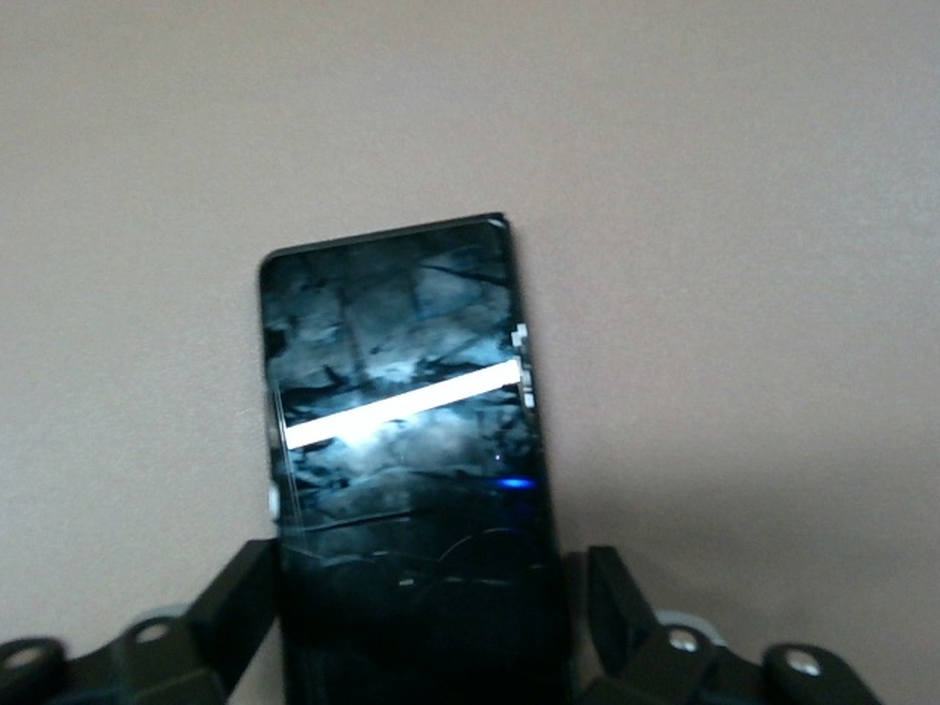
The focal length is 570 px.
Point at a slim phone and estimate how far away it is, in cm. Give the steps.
Location: (422, 583)
Endpoints: (272, 477), (543, 458)
Size in the image = sqrt((543 - 272)**2 + (477 - 458)**2) = 272 px
Physical size ~ 7.0 cm
Depth = focal length * physical size / size in the image = 570 * 7.0 / 272 = 14.7 cm
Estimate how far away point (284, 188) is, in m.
0.172
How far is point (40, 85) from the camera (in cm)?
18.5
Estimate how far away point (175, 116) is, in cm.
17.9
